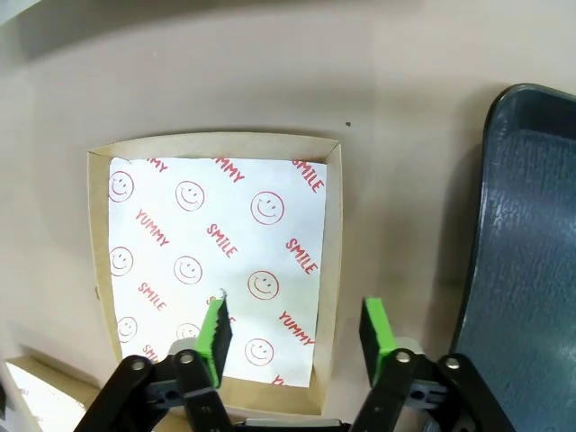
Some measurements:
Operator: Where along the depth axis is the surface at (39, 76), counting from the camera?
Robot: It's about 18.0 cm away.
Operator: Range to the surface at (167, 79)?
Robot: Looks like 16.6 cm.
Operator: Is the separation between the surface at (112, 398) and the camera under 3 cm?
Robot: No
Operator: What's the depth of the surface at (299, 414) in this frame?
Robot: Roughly 18.3 cm from the viewpoint.
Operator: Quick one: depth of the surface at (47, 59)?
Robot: 17.6 cm or so.
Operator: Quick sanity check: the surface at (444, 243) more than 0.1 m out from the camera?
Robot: Yes
